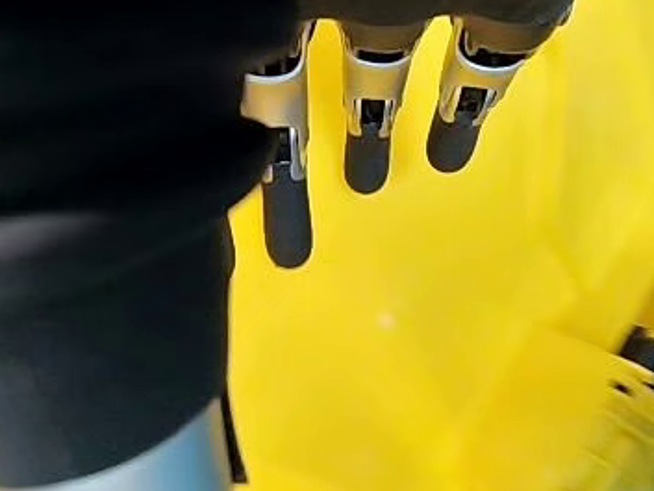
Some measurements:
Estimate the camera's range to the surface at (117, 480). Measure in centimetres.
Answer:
6.3 cm, roughly.
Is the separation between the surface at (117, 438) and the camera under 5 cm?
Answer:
No.
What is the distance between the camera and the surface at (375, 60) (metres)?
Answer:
It's roughly 0.131 m from the lens.
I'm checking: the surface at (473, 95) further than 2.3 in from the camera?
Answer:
Yes.
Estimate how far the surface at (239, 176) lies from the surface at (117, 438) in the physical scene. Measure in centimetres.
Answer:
That's roughly 3.1 cm.
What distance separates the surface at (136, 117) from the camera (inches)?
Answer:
About 2.0 in.
